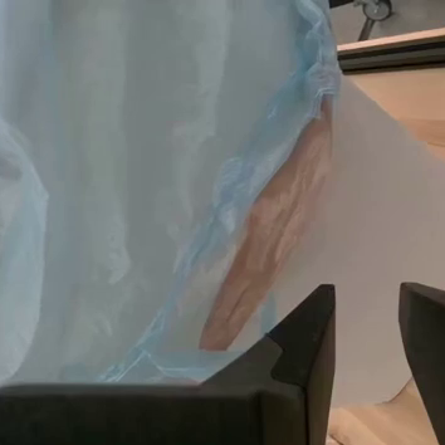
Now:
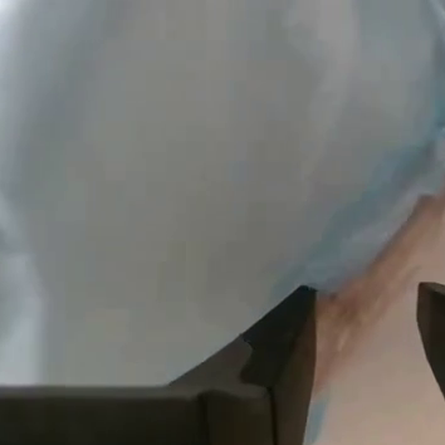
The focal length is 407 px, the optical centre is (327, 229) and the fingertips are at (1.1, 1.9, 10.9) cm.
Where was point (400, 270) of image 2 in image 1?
[308, 178]
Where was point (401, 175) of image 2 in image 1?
[284, 108]
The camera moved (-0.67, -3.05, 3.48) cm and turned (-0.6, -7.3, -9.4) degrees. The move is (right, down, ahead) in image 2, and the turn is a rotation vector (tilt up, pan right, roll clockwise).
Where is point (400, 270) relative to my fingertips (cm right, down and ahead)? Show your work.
Match in image 1: (308, 178)
Lens distortion: small
With the camera's turn undone = (308, 178) rotated by (0.6, 7.3, 9.4) degrees = (369, 175)
Shift in y = 175 - 270 = -95 px
Pixels from centre = 175 - 229 = -54 px
Depth = (focal length * move down - pixels from centre * move ahead) / shift = (407 * (-3.05) - (-54) * 3.48) / (-95) = (-1241.35 - (-187.92)) / (-95) = -1053.43 / (-95) = 11.1 cm
Right of the camera = (x - centre x) * depth / focal length = (400 - 327) * 11.1 / 407 = 2.0 cm
Down from the camera = (y - centre y) * depth / focal length = (270 - 229) * 11.1 / 407 = 1.1 cm
Offset = (right, down, depth) - fingertips = (2.0, 1.1, 11.1) - (1.1, 1.9, 10.9) = (0.9, -0.8, 0.2) cm
Between the fingers? yes
